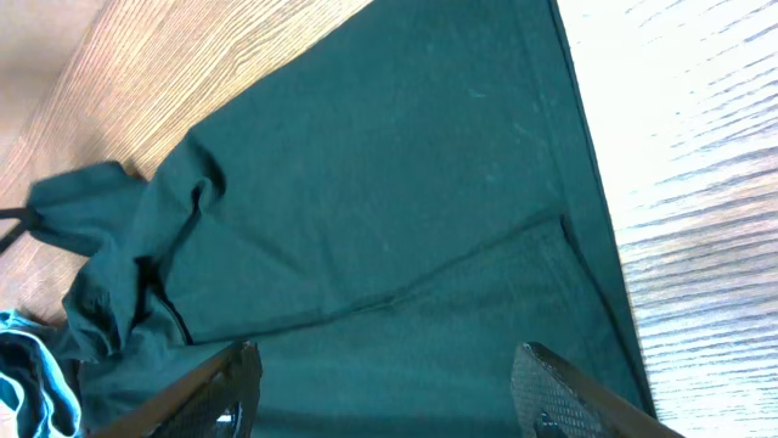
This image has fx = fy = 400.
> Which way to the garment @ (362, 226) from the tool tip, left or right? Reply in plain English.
Left.
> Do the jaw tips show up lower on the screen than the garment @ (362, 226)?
Yes.
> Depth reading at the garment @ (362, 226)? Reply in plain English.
Approximately 29.1cm.
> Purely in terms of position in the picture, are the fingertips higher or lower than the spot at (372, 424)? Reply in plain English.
In the picture, the fingertips appear higher than the spot at (372, 424).
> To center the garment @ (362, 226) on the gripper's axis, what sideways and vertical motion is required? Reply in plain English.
It's 1.8cm left and 5.6cm down in the gripper's frame.
